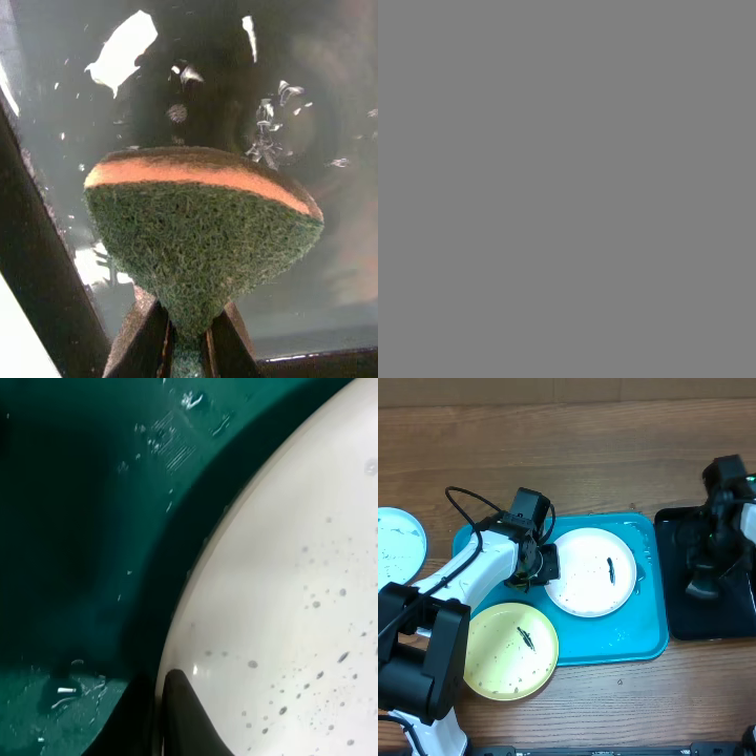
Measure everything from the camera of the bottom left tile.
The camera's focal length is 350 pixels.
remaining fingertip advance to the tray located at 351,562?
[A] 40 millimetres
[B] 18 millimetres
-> B
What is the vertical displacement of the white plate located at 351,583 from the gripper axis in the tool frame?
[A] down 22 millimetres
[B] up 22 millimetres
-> B
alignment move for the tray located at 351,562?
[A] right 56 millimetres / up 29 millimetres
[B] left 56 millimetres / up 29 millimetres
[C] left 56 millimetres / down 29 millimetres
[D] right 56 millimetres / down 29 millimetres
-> A
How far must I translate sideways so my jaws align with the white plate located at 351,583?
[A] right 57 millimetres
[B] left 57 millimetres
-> A
